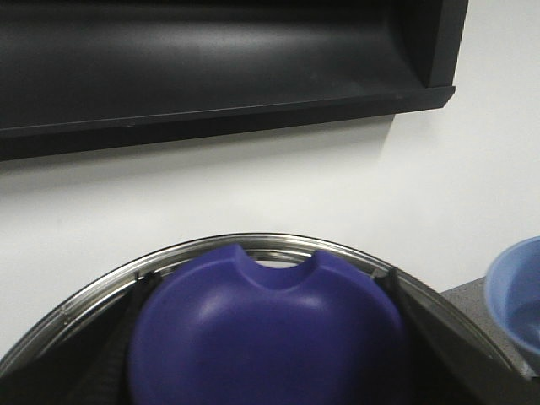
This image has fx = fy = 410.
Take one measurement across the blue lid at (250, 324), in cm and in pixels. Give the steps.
Physical size: about 5.0 cm
Endpoints: (137, 324), (402, 324)
Size in pixels = 402 - 137 = 265 px
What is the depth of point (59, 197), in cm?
33.8
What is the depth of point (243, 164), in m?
0.408
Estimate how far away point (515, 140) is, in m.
0.588
